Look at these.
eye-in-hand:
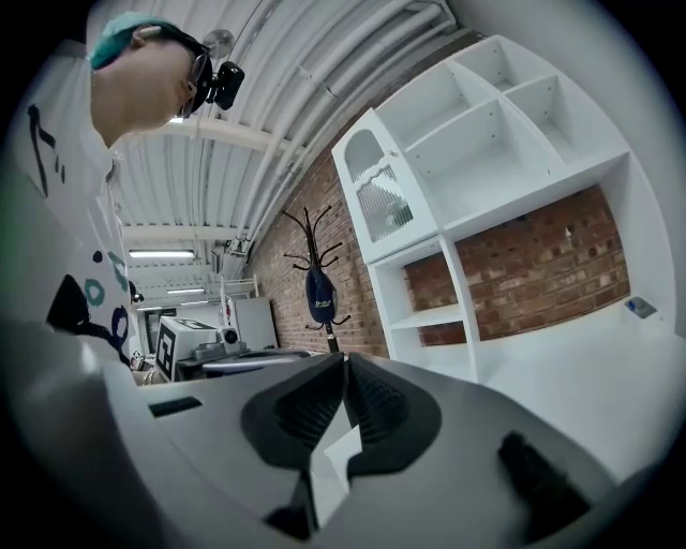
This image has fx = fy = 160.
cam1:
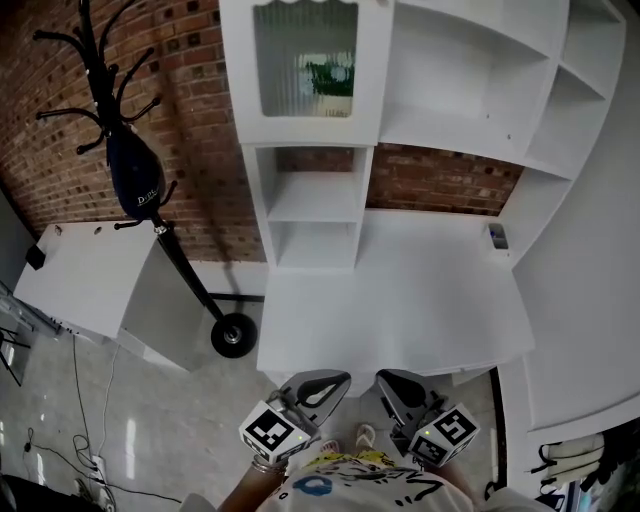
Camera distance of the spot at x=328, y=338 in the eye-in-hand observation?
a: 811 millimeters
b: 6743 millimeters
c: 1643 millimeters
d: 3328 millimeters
a: 811 millimeters
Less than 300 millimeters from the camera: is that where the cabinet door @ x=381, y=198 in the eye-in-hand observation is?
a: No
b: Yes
a: No
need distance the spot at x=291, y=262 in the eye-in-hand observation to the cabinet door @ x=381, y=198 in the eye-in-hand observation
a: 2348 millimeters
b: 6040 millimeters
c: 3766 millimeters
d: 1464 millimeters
d: 1464 millimeters
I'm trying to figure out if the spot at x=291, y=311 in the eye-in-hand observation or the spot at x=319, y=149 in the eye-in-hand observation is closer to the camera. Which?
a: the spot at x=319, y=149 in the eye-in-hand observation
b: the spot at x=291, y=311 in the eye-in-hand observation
a: the spot at x=319, y=149 in the eye-in-hand observation
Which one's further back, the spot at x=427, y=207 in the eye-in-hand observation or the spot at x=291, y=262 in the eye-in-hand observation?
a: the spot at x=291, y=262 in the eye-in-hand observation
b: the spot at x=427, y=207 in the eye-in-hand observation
a: the spot at x=291, y=262 in the eye-in-hand observation
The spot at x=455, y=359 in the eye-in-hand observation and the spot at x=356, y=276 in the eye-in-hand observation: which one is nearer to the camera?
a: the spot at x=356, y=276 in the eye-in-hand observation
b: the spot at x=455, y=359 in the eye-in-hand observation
b: the spot at x=455, y=359 in the eye-in-hand observation
